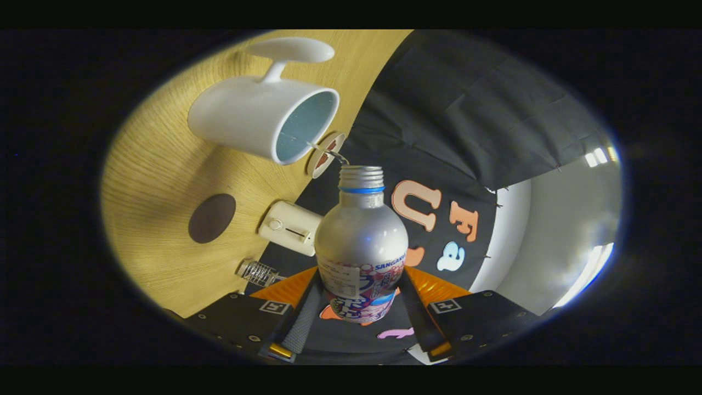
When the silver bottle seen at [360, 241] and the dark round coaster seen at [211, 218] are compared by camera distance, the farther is the dark round coaster.
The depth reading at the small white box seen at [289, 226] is 44.7 cm.
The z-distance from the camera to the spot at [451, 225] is 93.9 cm.
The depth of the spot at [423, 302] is 8.3 cm.
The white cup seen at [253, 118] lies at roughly 7.0 cm from the camera.
